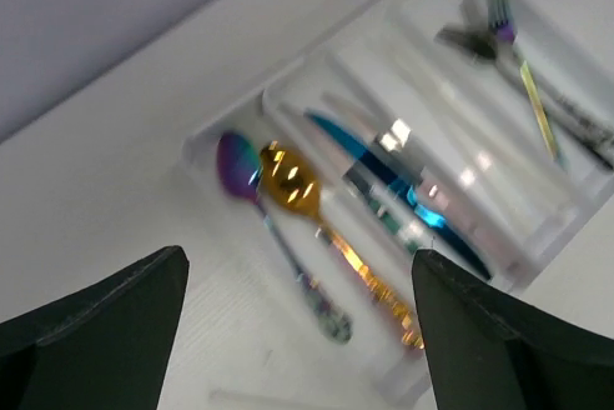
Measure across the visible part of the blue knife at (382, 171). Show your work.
Real size ≈ 19.8 cm
Edge pixels: (321, 115), (489, 269)
Apparent size = sqrt((489 - 321)^2 + (269 - 115)^2) = 228 px
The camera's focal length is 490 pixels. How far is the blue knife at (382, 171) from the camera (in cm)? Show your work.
Distance = focal length * real size / apparent size = 490 * 19.8 / 228 = 42.6 cm
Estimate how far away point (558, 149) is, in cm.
45.0
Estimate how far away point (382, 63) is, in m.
0.46
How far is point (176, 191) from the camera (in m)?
0.42
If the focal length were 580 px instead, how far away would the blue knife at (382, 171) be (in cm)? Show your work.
Distance = focal length * real size / apparent size = 580 * 19.8 / 228 = 50.4 cm
